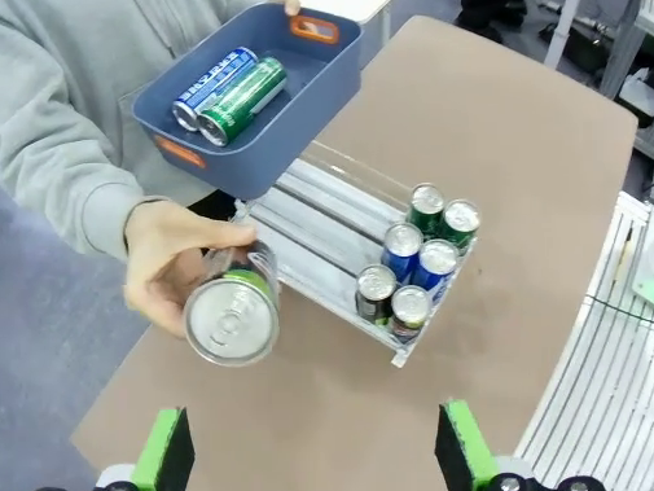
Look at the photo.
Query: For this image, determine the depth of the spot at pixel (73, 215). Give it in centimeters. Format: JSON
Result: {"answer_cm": 42.8}
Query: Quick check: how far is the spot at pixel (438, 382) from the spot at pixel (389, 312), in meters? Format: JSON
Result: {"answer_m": 0.136}
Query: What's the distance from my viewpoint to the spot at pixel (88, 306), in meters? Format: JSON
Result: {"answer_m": 1.700}
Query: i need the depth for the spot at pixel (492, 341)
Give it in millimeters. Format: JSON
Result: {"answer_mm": 688}
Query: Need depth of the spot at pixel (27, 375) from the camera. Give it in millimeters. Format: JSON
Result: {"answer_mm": 1571}
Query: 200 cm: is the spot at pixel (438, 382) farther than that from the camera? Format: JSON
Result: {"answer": false}
